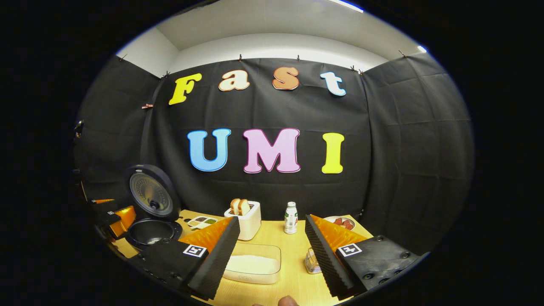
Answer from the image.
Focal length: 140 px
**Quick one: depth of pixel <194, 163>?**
82.3 cm.

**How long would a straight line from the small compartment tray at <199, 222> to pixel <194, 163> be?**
44.2 cm.

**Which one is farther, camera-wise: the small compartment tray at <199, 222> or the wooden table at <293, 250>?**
The small compartment tray.

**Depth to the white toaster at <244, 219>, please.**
51.1 cm.

